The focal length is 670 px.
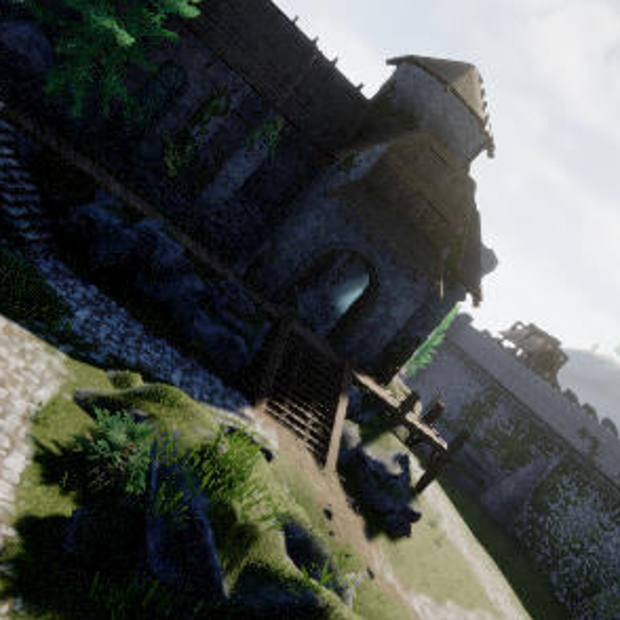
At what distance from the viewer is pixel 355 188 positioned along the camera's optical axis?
26.0m

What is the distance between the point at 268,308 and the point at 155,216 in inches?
195

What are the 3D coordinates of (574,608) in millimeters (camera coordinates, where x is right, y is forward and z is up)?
(16141, 38606, -18168)

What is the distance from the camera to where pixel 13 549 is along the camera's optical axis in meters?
8.22

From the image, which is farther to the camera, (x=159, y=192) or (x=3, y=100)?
(x=159, y=192)

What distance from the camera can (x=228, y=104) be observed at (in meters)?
27.6

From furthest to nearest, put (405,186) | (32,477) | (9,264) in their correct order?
(405,186) > (9,264) > (32,477)

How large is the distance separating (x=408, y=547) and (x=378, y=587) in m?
5.79

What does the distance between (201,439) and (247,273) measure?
17203 millimetres

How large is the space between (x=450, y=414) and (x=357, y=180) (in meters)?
40.8

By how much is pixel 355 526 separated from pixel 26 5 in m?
19.5

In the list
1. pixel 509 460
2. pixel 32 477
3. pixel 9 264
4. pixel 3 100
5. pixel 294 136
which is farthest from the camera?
pixel 509 460

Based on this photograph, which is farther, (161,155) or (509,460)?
(509,460)

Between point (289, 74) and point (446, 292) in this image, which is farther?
point (446, 292)

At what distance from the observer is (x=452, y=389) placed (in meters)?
64.6

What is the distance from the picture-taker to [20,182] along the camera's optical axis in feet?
65.8

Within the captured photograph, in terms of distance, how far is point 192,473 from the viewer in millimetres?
9620

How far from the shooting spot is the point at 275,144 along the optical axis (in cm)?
2823

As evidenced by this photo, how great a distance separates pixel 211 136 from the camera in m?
27.8

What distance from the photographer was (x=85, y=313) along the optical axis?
18.2 meters

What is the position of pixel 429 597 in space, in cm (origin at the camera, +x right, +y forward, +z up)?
(437, 2371, -1033)

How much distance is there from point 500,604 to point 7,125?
26.4 meters

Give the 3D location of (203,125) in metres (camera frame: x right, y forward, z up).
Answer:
(-3.89, 27.66, 7.21)
